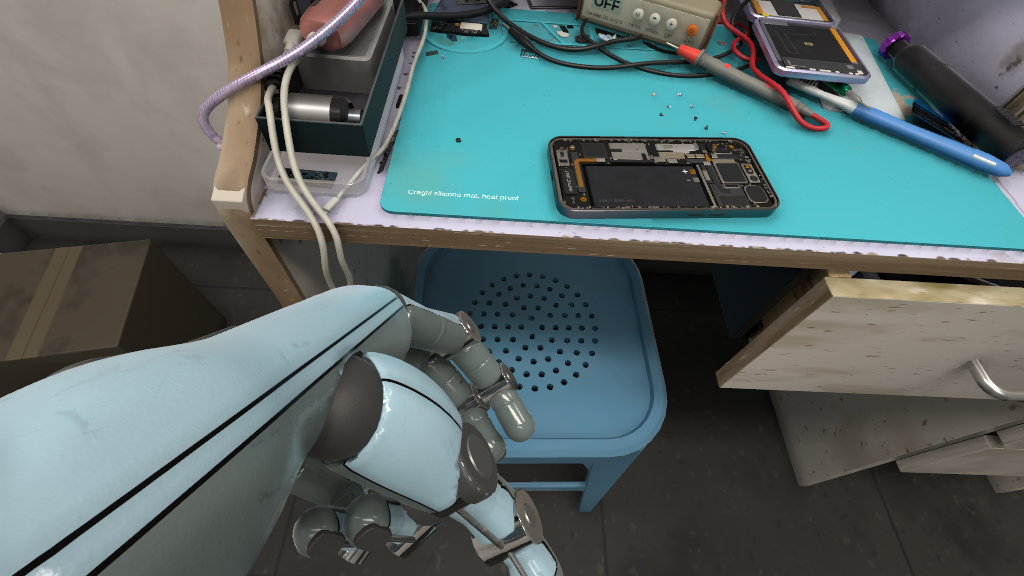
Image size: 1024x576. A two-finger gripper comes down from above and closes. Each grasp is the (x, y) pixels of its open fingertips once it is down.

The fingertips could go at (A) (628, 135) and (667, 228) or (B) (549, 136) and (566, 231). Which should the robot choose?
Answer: A

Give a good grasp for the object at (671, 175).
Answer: [[642, 135], [676, 229]]

